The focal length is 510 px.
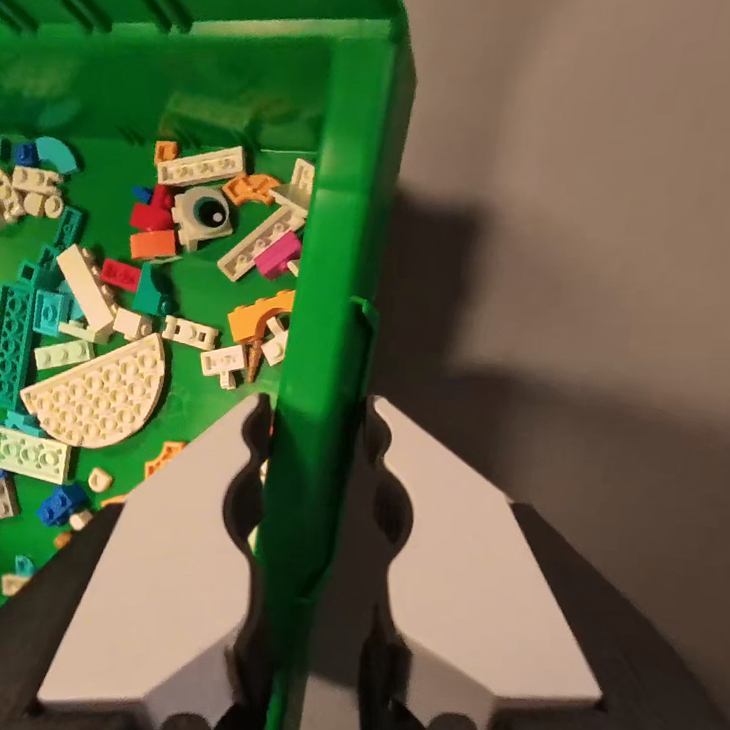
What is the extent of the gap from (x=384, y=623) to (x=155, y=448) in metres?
0.144

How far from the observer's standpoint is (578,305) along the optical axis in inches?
6.53

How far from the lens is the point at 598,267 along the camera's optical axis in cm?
16.6

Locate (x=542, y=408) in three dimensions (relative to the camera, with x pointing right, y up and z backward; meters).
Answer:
(0.055, -0.015, -0.165)

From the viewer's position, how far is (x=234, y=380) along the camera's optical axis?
18.2cm

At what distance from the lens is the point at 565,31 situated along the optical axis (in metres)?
0.175

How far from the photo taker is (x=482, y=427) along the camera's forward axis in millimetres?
168

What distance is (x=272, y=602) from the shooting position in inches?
4.97

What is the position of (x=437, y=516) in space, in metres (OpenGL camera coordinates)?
(0.013, -0.028, -0.090)

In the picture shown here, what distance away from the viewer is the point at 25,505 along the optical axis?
20.0cm

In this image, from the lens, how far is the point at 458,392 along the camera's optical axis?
0.170 meters

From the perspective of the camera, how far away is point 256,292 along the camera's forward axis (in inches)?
7.28

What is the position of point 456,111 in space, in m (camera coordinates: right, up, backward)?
(0.027, 0.076, -0.179)
